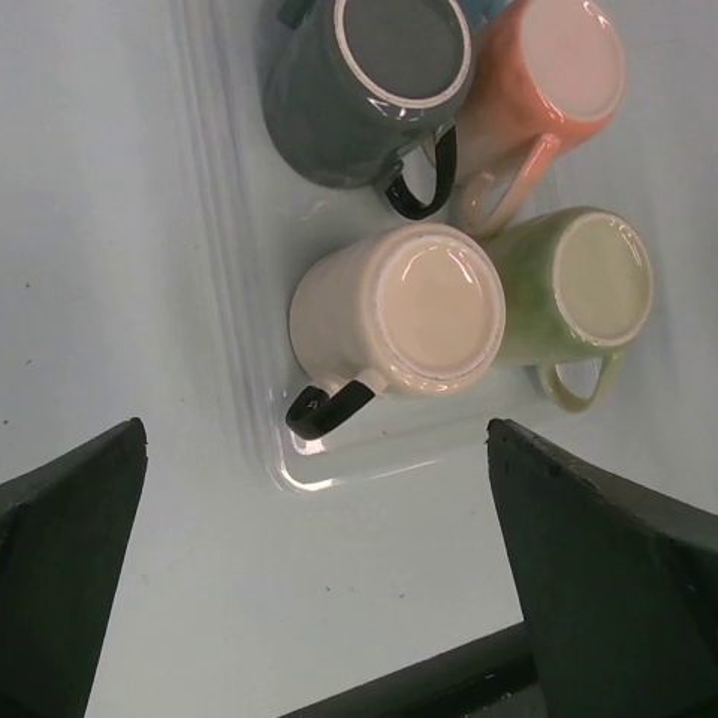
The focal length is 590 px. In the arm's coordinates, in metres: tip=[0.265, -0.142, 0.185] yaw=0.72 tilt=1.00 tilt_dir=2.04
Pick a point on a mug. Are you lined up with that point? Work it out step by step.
Mug: pixel (397, 314)
Going straight down, the gripper lands at: (198, 420)
Gap right in the picture ≈ 0.076 m
Gap up in the picture ≈ 0.049 m
Picture right, in the arm's axes = (cos(yaw), sin(yaw)) = (cos(0.72), sin(0.72)) = (0.752, 0.659)
Picture up, in the arm's axes = (-sin(yaw), cos(yaw)) = (-0.659, 0.752)
Move = gap right * picture right + gap up * picture up = 0.076 * (0.752, 0.659) + 0.049 * (-0.659, 0.752) = (0.025, 0.087) m
Target = tip + move = (0.265, -0.142) + (0.025, 0.087) = (0.290, -0.055) m
Length of the move = sqrt(0.025^2 + 0.087^2) = 0.091 m
Lined up (within 0.02 m)? 0.091 >= 0.02, so no
